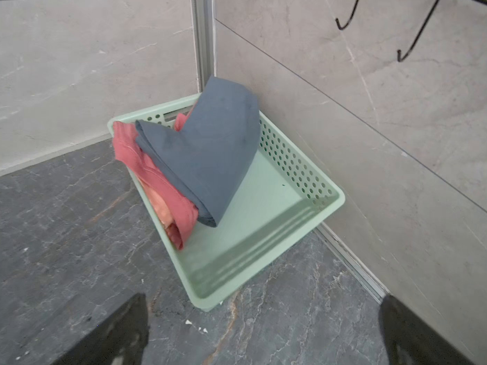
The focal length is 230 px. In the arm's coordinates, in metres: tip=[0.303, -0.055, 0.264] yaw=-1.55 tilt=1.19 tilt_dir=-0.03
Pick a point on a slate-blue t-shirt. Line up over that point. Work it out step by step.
Slate-blue t-shirt: at (206, 150)
Where the gripper would land: (237, 363)
Error right in the picture ≈ -0.067 m
Error up in the picture ≈ 0.227 m
Picture right, in the arm's axes = (cos(yaw), sin(yaw)) = (cos(-1.55), sin(-1.55)) = (0.021, -1.000)
Picture up, in the arm's axes = (-sin(yaw), cos(yaw)) = (1.000, 0.021)
Move = error right × picture right + error up × picture up = -0.067 × (0.021, -1.000) + 0.227 × (1.000, 0.021) = (0.226, 0.072) m
New position = tip + move = (0.303, -0.055) + (0.226, 0.072) = (0.529, 0.017) m
Distance to move = √(0.226² + 0.072²) = 0.237 m
Lined up to begin with (within 0.02 m)? 0.237 ≥ 0.02, so no
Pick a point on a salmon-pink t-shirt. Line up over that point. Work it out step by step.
Salmon-pink t-shirt: at (159, 182)
Where the gripper would land: (237, 363)
Error right in the picture ≈ -0.125 m
Error up in the picture ≈ 0.183 m
Picture right, in the arm's axes = (cos(yaw), sin(yaw)) = (cos(-1.55), sin(-1.55)) = (0.021, -1.000)
Picture up, in the arm's axes = (-sin(yaw), cos(yaw)) = (1.000, 0.021)
Move = error right × picture right + error up × picture up = -0.125 × (0.021, -1.000) + 0.183 × (1.000, 0.021) = (0.180, 0.129) m
New position = tip + move = (0.303, -0.055) + (0.180, 0.129) = (0.483, 0.074) m
Distance to move = √(0.180² + 0.129²) = 0.221 m
Lined up to begin with (within 0.02 m)? 0.221 ≥ 0.02, so no
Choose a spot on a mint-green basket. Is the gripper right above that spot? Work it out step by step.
Mint-green basket: at (337, 199)
Where the gripper would land: (237, 363)
Error right in the picture ≈ 0.137 m
Error up in the picture ≈ 0.179 m
Picture right, in the arm's axes = (cos(yaw), sin(yaw)) = (cos(-1.55), sin(-1.55)) = (0.021, -1.000)
Picture up, in the arm's axes = (-sin(yaw), cos(yaw)) = (1.000, 0.021)
Move = error right × picture right + error up × picture up = 0.137 × (0.021, -1.000) + 0.179 × (1.000, 0.021) = (0.182, -0.133) m
New position = tip + move = (0.303, -0.055) + (0.182, -0.133) = (0.485, -0.188) m
Distance to move = √(0.182² + (-0.133)²) = 0.225 m
Lined up (within 0.02 m)? 0.225 ≥ 0.02, so no
